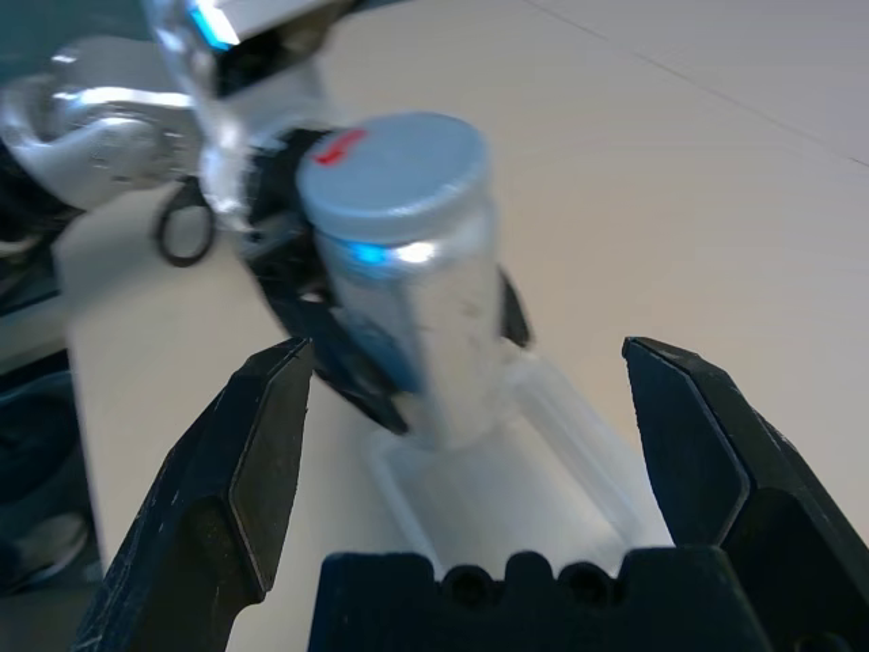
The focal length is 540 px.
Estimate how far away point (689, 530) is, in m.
0.09
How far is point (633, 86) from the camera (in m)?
0.53
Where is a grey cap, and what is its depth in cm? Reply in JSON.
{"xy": [387, 179], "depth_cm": 13.4}
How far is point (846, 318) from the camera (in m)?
0.31
